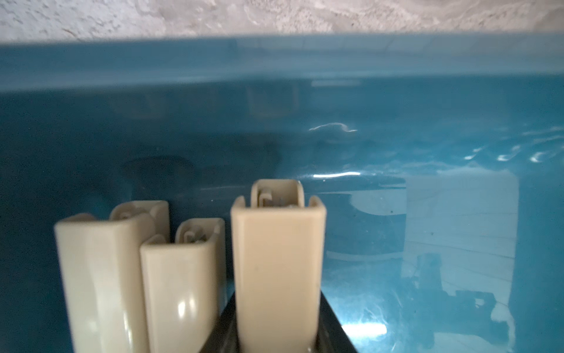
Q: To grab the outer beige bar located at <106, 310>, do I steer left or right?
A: Left.
